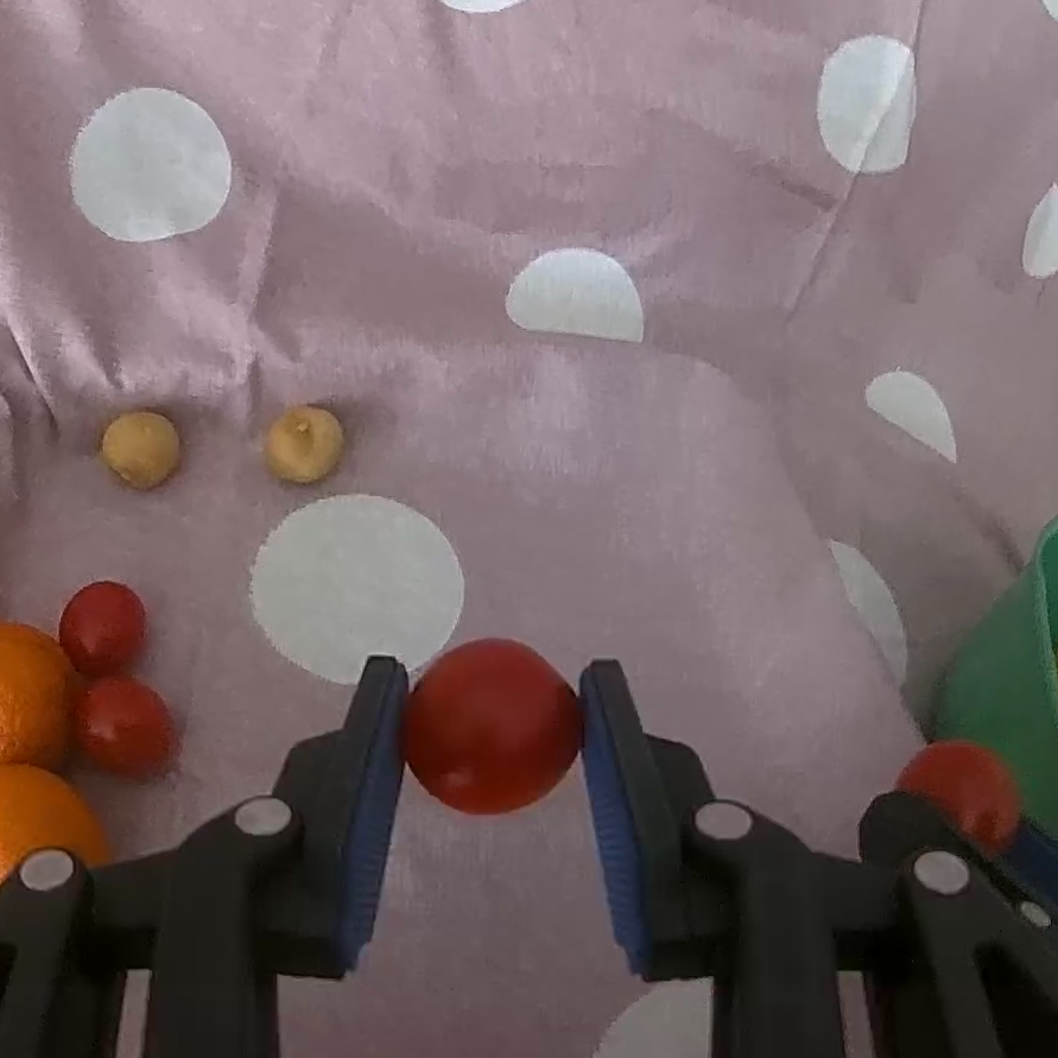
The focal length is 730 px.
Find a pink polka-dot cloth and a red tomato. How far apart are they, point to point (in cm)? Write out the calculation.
Pink polka-dot cloth: at (501, 198), depth ≈ 30.0 cm
Red tomato: at (492, 741), depth ≈ 10.7 cm
Offset in the image plane ≈ 16.8 cm
Depth offset = 30.0 - 10.7 = 19.3 cm
Straight-line distance = √(offset in the image plane² + depth offset²) = √(16.8² + 19.3²) = 25.6 cm
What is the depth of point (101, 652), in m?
0.179
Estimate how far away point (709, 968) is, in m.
0.067
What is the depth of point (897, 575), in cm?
27.9
